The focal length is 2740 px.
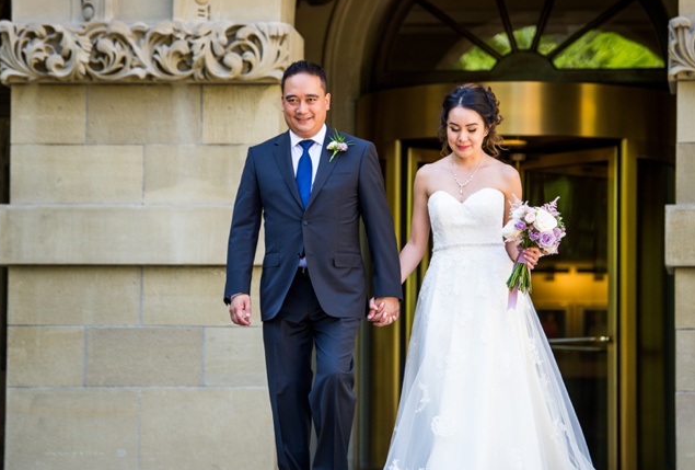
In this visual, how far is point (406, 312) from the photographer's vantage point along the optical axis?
19860mm

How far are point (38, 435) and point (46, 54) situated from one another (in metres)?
2.27

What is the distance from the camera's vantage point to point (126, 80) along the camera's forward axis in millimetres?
16416

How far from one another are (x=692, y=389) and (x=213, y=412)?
281 cm

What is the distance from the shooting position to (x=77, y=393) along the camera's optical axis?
16335 mm

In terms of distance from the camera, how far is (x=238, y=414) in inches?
637

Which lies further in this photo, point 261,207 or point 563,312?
point 563,312

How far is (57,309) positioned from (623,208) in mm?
4658

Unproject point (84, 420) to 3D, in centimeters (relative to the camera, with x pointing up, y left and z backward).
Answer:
(-110, 156, -1632)

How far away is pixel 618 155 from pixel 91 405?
483 cm

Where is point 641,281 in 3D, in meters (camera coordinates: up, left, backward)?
(-0.33, -2.10, -19.58)

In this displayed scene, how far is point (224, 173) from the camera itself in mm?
16340

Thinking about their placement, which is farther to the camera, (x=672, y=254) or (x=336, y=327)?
(x=672, y=254)

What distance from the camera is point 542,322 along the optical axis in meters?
19.6

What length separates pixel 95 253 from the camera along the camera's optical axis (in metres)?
16.3

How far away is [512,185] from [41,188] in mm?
4435

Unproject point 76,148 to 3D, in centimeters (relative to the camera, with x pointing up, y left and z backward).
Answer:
(52, 163, -1653)

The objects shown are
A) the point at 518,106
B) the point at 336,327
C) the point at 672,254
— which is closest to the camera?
the point at 336,327

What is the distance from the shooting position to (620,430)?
19.2 m

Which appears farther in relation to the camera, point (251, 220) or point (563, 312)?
point (563, 312)

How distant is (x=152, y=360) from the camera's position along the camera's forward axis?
1629cm

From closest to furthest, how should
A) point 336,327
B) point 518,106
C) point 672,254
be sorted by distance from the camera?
1. point 336,327
2. point 672,254
3. point 518,106

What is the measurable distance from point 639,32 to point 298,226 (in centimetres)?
788
